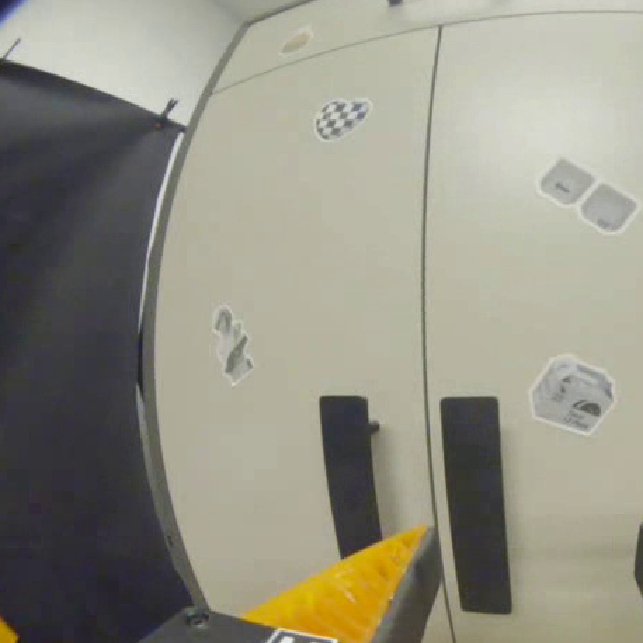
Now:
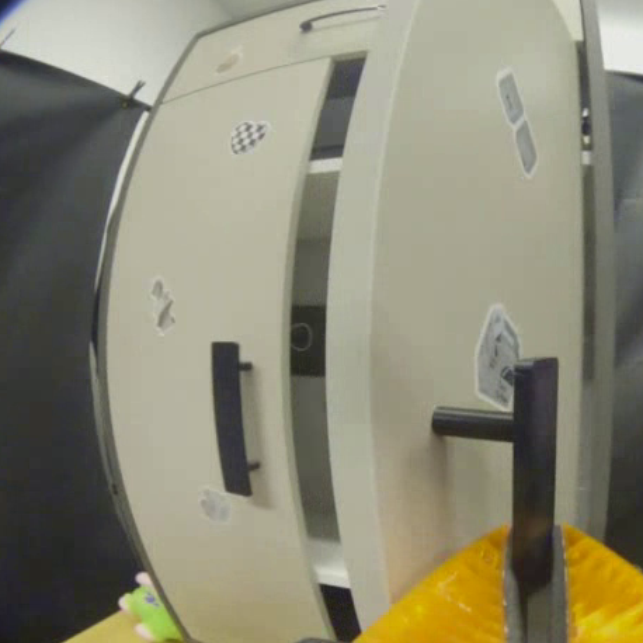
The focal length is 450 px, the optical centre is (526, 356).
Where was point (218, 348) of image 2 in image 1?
[331, 404]
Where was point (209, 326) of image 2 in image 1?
[310, 373]
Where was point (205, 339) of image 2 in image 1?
[310, 392]
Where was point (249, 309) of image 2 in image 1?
[372, 341]
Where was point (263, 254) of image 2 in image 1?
[388, 265]
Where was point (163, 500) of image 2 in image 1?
[251, 587]
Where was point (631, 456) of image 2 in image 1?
out of view
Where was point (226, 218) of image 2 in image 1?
[324, 219]
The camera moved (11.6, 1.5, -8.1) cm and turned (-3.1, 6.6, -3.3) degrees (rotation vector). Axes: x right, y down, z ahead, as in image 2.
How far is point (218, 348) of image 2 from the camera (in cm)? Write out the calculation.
In image 1: (331, 404)
Lens distortion: too large to triangulate
Estimated depth ≈ 30.3 cm
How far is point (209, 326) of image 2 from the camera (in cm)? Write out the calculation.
In image 1: (310, 373)
Lens distortion: too large to triangulate
Estimated depth ≈ 33.6 cm
